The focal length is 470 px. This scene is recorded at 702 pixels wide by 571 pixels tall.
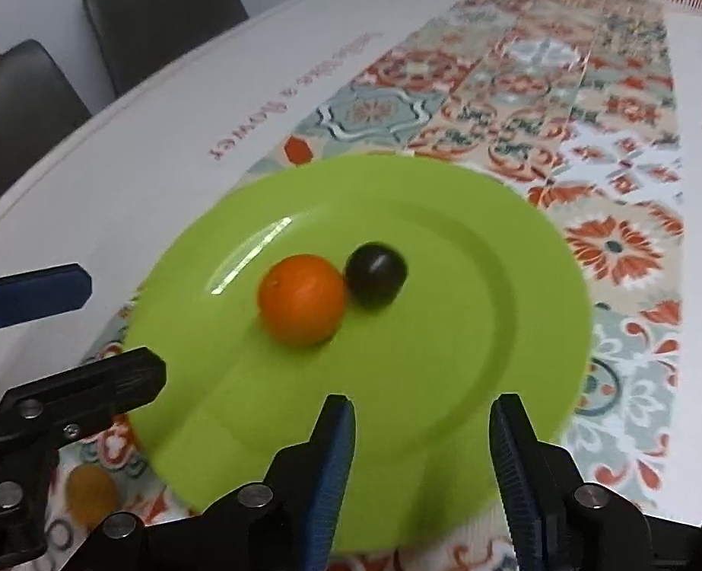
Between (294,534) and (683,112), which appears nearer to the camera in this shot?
(294,534)

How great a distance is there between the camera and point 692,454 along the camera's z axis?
0.148m

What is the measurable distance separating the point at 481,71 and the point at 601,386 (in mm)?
319

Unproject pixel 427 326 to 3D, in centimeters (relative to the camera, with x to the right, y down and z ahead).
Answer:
(3.4, 1.8, 20.9)

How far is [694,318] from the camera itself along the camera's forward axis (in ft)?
0.621

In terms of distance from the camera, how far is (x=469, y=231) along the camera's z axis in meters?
0.234

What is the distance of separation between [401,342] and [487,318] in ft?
0.132

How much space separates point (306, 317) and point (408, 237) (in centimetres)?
7.9

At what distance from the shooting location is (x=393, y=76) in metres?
0.401

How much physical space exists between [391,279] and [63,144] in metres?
0.441

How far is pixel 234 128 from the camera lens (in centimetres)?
37.9

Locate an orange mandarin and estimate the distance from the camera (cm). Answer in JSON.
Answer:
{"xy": [302, 298], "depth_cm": 19.8}

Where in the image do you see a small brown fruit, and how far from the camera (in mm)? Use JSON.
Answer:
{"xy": [90, 489], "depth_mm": 164}

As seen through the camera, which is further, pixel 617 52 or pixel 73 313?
pixel 617 52

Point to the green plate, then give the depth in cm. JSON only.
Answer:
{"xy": [490, 212], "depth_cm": 23.4}

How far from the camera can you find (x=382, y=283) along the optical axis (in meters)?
0.206

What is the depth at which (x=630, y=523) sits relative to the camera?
0.205 feet

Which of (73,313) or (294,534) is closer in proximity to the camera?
(294,534)

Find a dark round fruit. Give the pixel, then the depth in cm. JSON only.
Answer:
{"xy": [376, 275], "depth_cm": 20.5}

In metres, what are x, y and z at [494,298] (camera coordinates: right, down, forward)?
(0.066, 0.006, 0.210)

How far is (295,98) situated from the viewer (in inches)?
15.63
